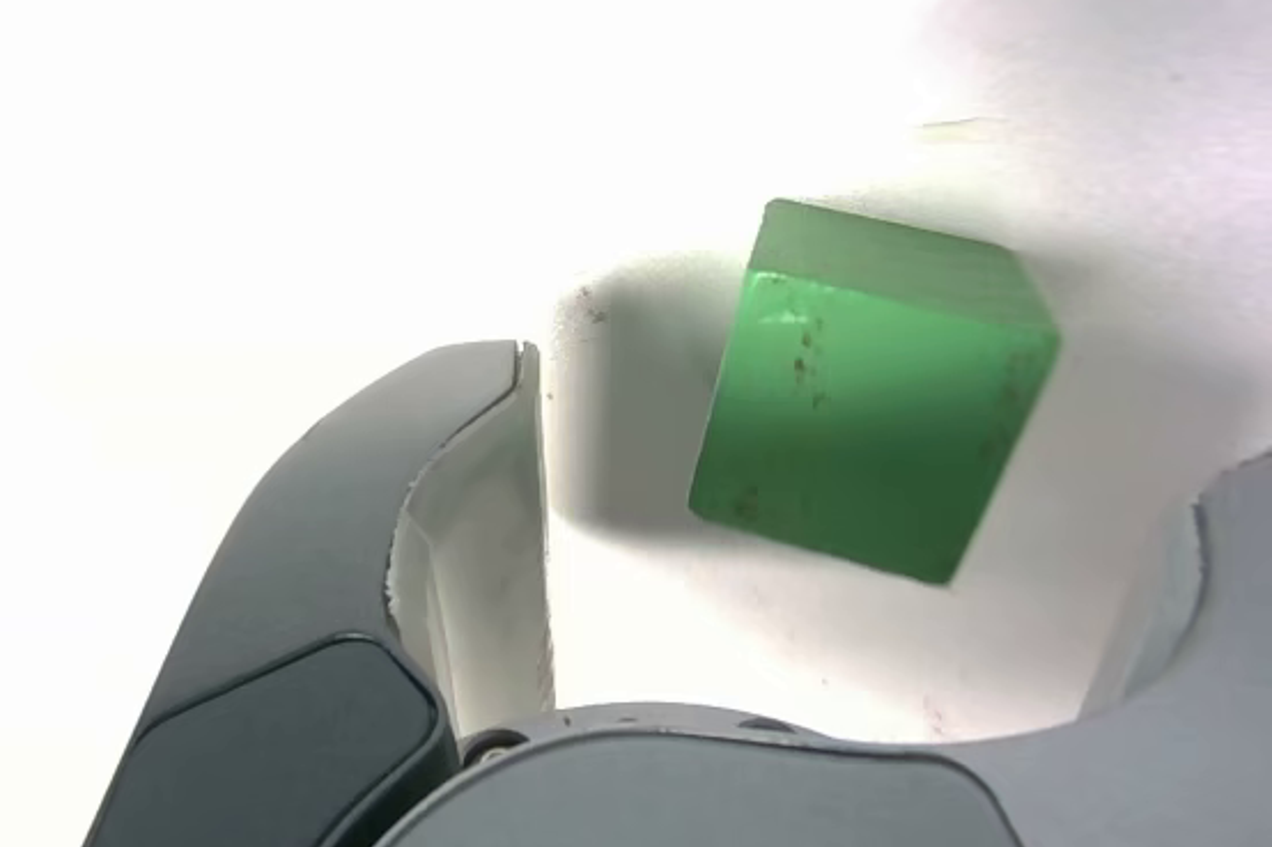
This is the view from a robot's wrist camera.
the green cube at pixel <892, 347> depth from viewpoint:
118 mm.
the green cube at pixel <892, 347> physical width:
40 mm.
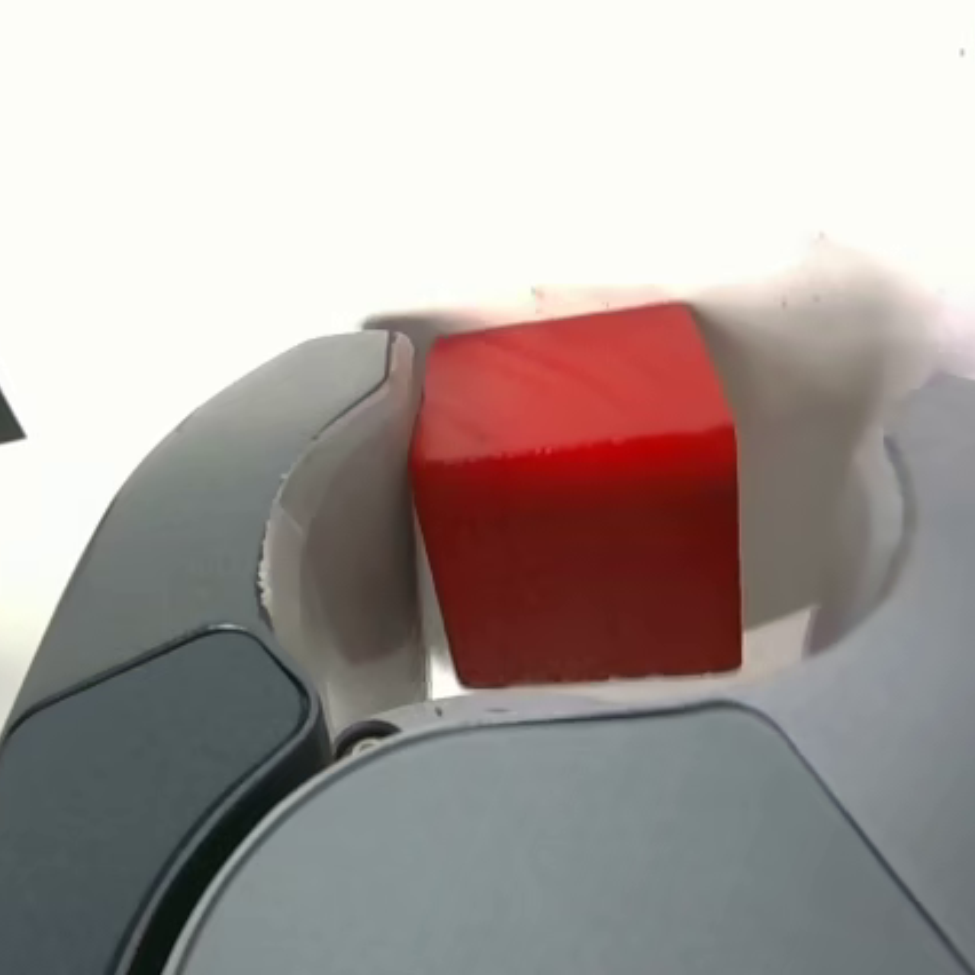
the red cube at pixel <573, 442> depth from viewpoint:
109 mm.
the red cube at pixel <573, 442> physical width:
39 mm.
